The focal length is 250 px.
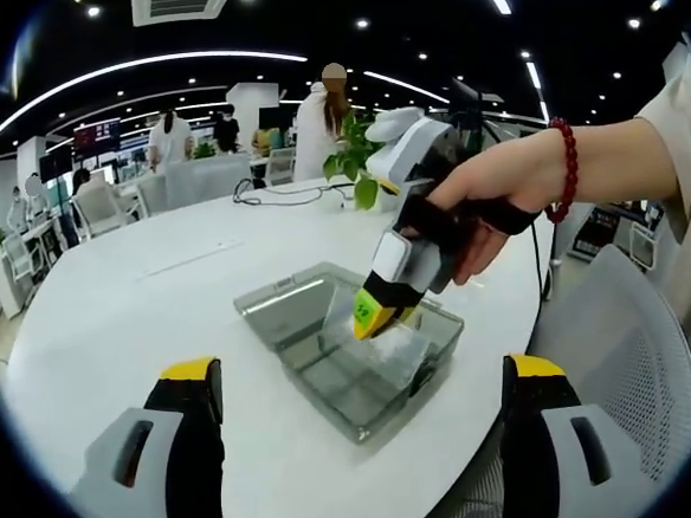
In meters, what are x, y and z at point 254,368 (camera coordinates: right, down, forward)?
(-0.099, 0.119, 0.240)

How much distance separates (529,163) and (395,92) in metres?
5.987

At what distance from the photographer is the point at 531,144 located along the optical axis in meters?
0.113

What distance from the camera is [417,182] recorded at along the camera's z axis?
0.519 ft

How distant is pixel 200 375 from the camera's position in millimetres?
76

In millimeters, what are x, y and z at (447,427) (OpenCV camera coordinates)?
(88, 152, 172)

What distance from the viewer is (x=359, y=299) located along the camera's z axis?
0.188m

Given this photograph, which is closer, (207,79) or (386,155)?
(386,155)

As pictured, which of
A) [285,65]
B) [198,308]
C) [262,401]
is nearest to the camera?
[262,401]

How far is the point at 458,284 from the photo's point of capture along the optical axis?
190 mm

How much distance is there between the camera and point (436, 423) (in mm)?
178

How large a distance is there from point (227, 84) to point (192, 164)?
5.029 m

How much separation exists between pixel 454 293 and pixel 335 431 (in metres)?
0.270

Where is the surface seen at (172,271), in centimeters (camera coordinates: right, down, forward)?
(-35.6, 2.8, 42.2)

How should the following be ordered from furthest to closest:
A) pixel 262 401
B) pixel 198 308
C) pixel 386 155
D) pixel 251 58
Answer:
pixel 251 58
pixel 198 308
pixel 262 401
pixel 386 155

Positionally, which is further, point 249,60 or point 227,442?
point 249,60

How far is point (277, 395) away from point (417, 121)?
276mm

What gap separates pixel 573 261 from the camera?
6.197 feet

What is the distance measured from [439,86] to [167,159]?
5511 millimetres

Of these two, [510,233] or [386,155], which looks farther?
[386,155]

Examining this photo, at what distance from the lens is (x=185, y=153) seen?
1820 mm

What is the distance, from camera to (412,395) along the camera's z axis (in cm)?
19.0

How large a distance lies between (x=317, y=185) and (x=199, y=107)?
5.738m
